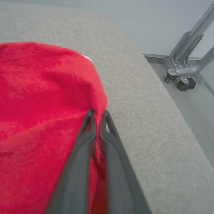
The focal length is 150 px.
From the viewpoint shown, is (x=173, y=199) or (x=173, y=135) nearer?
(x=173, y=199)

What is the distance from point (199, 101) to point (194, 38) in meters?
0.310

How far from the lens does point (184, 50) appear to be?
772 mm

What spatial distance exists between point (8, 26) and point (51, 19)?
0.074 m

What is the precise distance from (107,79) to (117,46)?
0.095m

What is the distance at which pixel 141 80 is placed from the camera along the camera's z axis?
0.229 m

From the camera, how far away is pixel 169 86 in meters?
0.744

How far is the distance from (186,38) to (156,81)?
662 millimetres

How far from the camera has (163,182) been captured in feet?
0.501

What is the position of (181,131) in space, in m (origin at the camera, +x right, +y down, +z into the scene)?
(0.097, 0.032, 0.198)

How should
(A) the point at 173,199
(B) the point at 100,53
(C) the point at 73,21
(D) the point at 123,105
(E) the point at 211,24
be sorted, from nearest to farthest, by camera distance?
(A) the point at 173,199, (D) the point at 123,105, (B) the point at 100,53, (C) the point at 73,21, (E) the point at 211,24

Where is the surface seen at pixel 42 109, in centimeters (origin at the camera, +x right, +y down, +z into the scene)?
(-5.5, 0.2, 12.0)

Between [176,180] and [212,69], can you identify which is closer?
[176,180]

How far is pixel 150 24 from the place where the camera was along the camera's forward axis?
0.648 m

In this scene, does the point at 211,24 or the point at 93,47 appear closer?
the point at 93,47

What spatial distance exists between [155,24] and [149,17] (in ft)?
0.156

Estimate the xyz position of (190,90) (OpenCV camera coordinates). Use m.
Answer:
(0.424, -0.088, 0.763)

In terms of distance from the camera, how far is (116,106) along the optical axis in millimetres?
183

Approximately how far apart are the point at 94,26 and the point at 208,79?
734 mm

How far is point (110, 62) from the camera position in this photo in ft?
0.746

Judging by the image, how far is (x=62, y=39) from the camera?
22.5cm

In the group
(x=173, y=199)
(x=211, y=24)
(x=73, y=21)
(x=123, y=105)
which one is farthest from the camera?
(x=211, y=24)

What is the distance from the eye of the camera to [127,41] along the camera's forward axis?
288 mm
